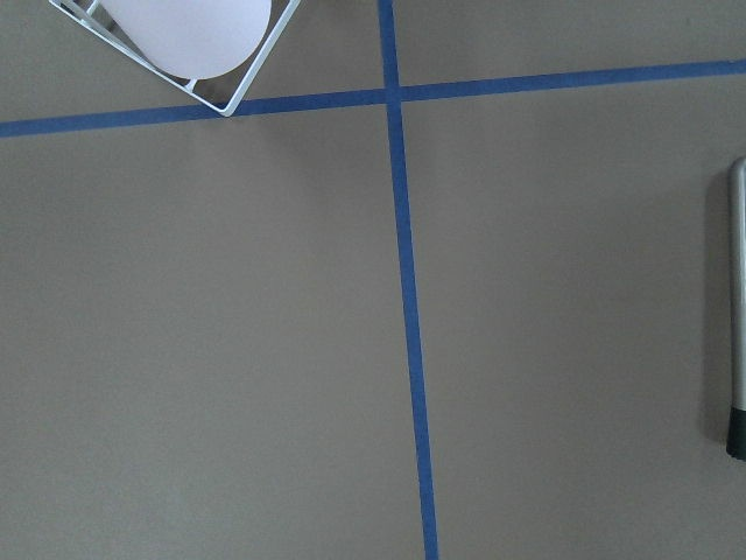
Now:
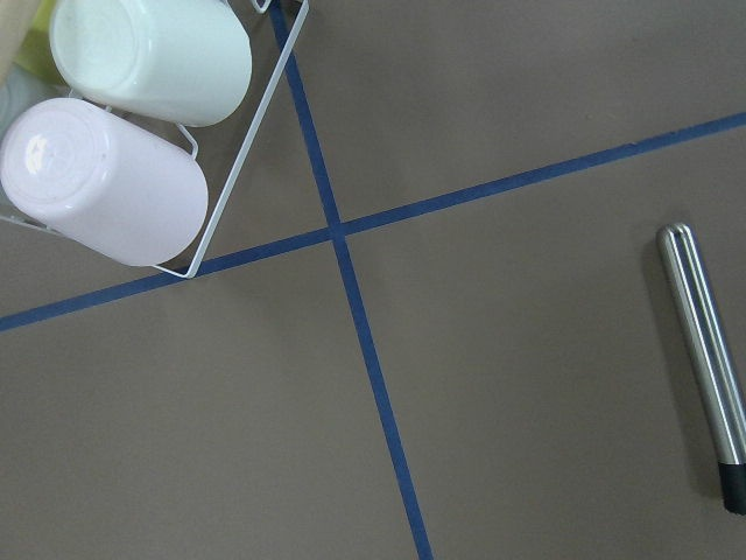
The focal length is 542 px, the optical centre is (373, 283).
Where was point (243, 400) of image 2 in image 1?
[262, 257]
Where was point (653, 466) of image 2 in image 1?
[666, 400]
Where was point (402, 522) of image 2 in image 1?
[404, 408]
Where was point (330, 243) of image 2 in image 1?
[383, 106]
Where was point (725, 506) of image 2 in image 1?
[727, 451]
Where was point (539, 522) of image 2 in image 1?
[540, 433]
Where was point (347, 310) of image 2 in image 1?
[388, 184]
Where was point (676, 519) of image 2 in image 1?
[676, 456]
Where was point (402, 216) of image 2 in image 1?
[466, 92]
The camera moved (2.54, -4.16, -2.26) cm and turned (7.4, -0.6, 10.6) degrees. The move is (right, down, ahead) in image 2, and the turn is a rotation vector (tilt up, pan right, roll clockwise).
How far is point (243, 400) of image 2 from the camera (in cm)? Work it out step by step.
Match in image 1: (262, 257)
Lens distortion: small
With the camera's turn undone = (262, 257) rotated by (-7.4, 0.6, -10.6) degrees = (271, 347)
Disparity in y = 347 − 400 = -53 px
Pixels from centre = 347 − 283 = 64 px
Depth = (focal length × move down − pixels from centre × move ahead) ÷ disparity = (542 × (-4.16) − 64 × (-2.26)) ÷ (-53) = (-2254.72 − (-144.64)) ÷ (-53) = -2110.08 ÷ (-53) = 39.8 cm
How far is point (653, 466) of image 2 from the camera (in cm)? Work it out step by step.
Match in image 1: (666, 400)
Lens distortion: small
With the camera's turn undone = (666, 400) rotated by (-7.4, 0.6, -10.6) degrees = (706, 417)
Disparity in x = 706 − 653 = 53 px
Pixels from centre = 706 − 373 = 333 px
Depth = (focal length × move right − pixels from centre × move ahead) ÷ disparity = (542 × 2.54 − 333 × (-2.26)) ÷ 53 = (1376.68 − (-752.58)) ÷ 53 = 2129.26 ÷ 53 = 40.2 cm
